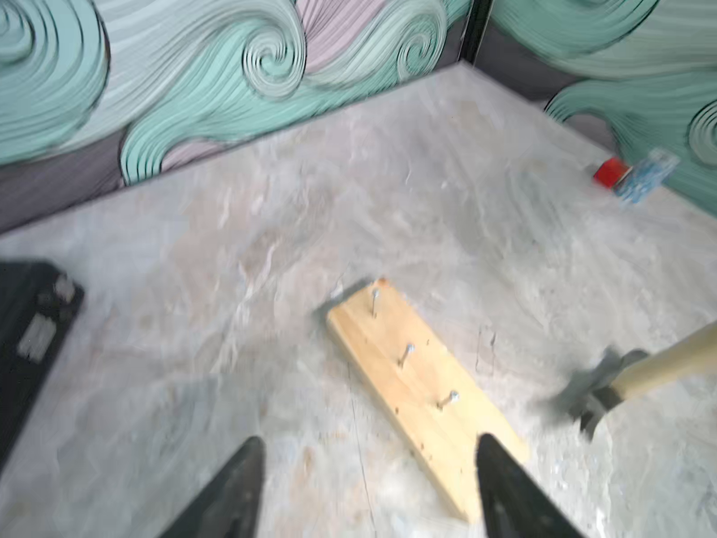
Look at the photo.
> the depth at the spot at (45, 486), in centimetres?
About 26.2 centimetres from the camera.
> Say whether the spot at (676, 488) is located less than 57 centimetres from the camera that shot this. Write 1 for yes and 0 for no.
1
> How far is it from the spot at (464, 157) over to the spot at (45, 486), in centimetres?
About 62.2 centimetres apart.
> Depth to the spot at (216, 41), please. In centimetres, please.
It's 44.6 centimetres away.
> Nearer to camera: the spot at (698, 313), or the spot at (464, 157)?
I'd say the spot at (698, 313).
